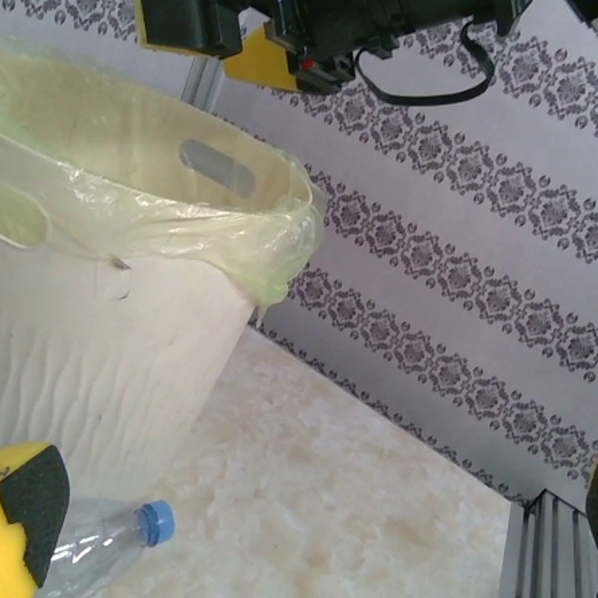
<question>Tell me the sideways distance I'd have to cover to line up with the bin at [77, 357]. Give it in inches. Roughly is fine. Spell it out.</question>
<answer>Six inches left</answer>
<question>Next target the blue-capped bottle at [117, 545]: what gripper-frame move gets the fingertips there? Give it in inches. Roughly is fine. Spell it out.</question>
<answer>Six inches left / eleven inches down / eight inches forward</answer>
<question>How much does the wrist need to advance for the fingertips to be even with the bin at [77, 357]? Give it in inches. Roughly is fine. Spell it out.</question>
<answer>Eight inches</answer>
